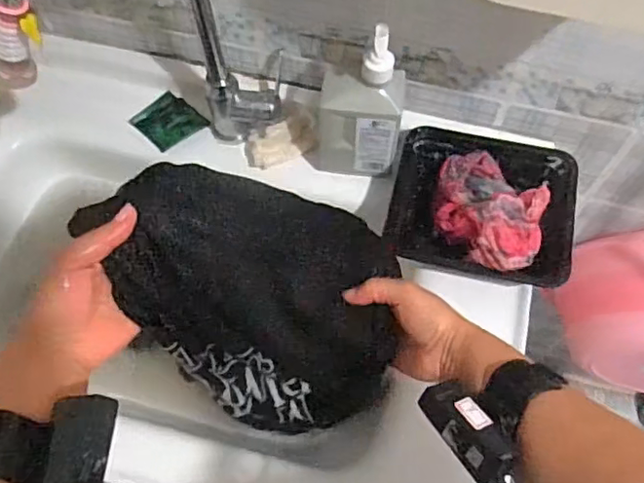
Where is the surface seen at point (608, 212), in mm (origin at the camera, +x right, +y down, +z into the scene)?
(400, -40, 815)

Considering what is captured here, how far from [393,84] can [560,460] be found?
1.309 ft

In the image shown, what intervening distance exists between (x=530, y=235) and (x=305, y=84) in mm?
332

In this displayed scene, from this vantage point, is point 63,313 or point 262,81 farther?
point 262,81

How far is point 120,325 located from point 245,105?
14.07 inches

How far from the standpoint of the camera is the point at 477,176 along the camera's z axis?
2.161 feet

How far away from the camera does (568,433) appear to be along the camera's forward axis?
0.36 m

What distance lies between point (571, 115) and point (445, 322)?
1.137ft

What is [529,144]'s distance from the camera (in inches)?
27.79

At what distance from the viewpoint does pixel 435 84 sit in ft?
2.24

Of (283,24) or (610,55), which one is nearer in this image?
(610,55)

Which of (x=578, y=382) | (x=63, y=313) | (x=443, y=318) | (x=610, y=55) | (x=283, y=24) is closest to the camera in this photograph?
(x=63, y=313)

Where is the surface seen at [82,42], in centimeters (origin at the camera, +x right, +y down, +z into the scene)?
(-31.6, -26.3, 77.0)

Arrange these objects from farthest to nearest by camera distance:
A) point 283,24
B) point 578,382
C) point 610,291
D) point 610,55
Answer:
1. point 578,382
2. point 610,291
3. point 283,24
4. point 610,55

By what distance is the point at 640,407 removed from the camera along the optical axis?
1.33 m

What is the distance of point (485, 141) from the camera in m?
0.70

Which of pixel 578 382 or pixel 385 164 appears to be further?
pixel 578 382

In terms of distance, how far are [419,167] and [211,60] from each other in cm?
26.4

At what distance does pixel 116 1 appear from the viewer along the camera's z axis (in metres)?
0.71

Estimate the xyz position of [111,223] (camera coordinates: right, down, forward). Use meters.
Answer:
(-0.142, -0.012, 0.392)

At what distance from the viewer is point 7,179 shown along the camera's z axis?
0.74 metres

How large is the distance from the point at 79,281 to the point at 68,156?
0.47 meters

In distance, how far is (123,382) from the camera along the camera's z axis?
700mm
